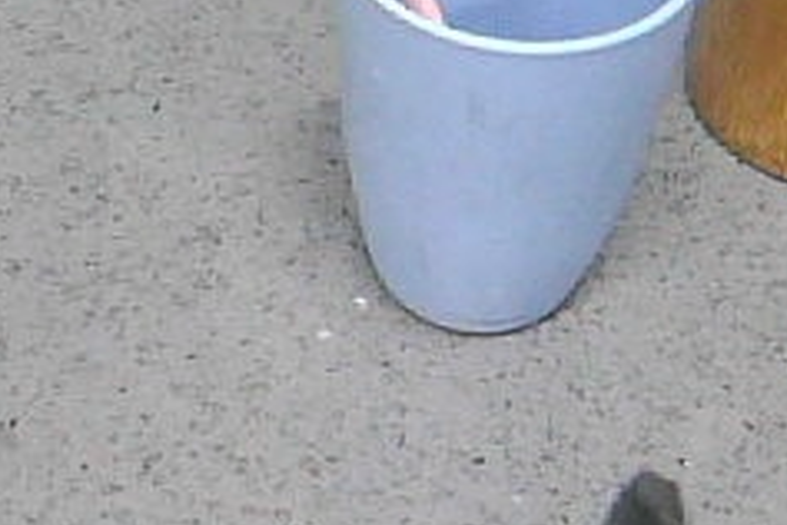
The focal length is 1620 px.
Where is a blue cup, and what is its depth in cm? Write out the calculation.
Position in the image: (496, 121)
Edge pixels: (343, 73), (679, 73)
Size in the image = 679 - 343 = 336 px
True size ≈ 7.0 cm
Depth = focal length × true size / size in the image = 1620 × 7.0 / 336 = 33.8 cm
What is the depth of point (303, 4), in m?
0.483
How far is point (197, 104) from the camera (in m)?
0.455
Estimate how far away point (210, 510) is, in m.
0.370
